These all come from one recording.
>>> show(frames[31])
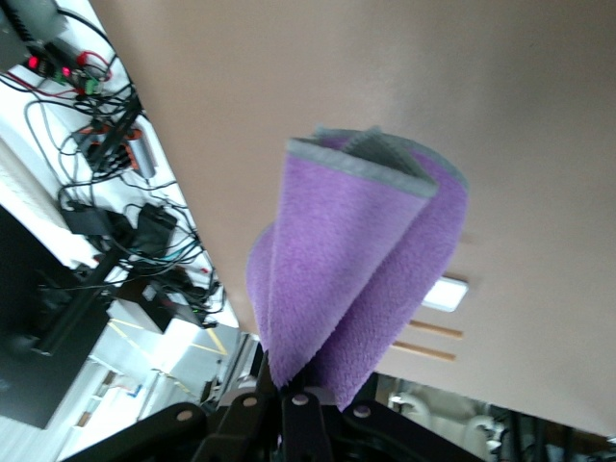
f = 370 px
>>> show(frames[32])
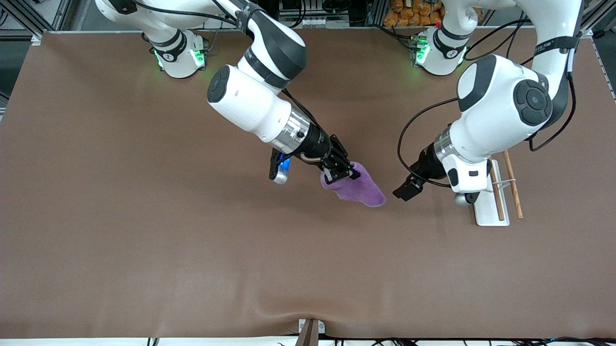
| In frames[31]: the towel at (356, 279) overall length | 9.8 centimetres |
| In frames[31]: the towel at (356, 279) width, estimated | 7.0 centimetres |
